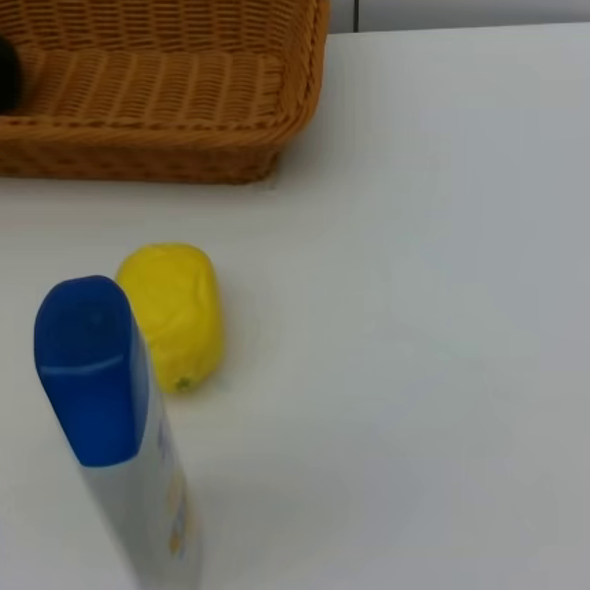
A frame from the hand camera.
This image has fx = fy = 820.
- How far ahead of the fingertips is the lemon at pixel (x=169, y=278), measured along the gripper's pointing direction? Use a full sentence.
- Along the gripper's pointing direction, the lemon at pixel (x=169, y=278) lies ahead of the fingertips by 11.6 in.
- The lemon at pixel (x=169, y=278): left or right of the hand? Use a full sentence.
- With respect to the fingers, the lemon at pixel (x=169, y=278) is located on the left.
- Give the along-axis distance from the fingertip plane to the blue-capped bottle at pixel (x=89, y=347). Use a full sentence.
- Projected onto the approach axis, the distance from the fingertips to the blue-capped bottle at pixel (x=89, y=347) comes to 4.8 in.
- what sideways move puts the gripper in line with the blue-capped bottle at pixel (x=89, y=347)? Use a full sentence.
- To be in line with the blue-capped bottle at pixel (x=89, y=347), the fingertips should slide 2.4 in to the left.
